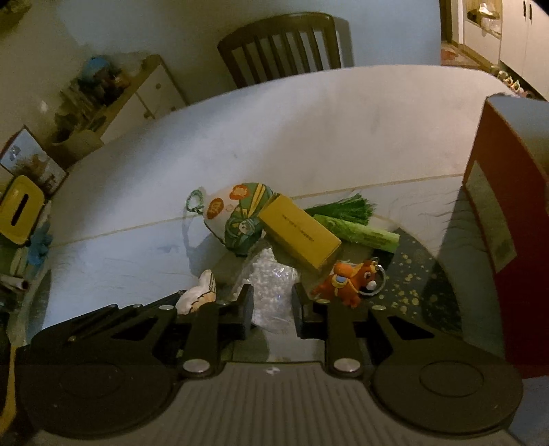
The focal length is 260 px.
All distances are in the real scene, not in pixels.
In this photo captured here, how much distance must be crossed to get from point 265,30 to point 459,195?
902 mm

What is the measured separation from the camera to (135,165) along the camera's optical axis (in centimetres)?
41.9

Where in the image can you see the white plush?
[199,292]

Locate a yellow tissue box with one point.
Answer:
(21, 209)

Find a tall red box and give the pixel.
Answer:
(508, 220)

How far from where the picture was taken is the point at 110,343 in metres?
0.06

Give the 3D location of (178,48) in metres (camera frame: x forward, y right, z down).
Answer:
(0.850, -0.407, -0.776)

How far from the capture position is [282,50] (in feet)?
2.72

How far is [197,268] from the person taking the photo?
0.26 meters

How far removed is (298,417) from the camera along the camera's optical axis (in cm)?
4.0

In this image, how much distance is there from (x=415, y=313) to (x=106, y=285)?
1.156 feet

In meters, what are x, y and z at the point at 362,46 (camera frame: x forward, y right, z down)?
(0.850, 0.383, -0.784)

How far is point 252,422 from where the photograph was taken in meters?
0.04

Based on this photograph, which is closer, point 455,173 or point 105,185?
point 455,173

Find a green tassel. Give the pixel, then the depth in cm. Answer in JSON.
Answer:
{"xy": [347, 213], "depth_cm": 23.1}

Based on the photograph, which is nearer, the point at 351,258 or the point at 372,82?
the point at 351,258

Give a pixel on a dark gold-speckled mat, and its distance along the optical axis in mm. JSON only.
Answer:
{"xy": [412, 285], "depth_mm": 184}

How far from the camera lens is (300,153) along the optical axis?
0.983 feet

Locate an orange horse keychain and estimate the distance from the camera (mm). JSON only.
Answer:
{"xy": [350, 278], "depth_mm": 191}

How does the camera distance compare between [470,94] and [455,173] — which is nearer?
[455,173]

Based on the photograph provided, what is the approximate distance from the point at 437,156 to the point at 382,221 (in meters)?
0.12

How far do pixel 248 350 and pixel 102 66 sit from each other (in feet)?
4.02

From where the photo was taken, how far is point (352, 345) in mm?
65
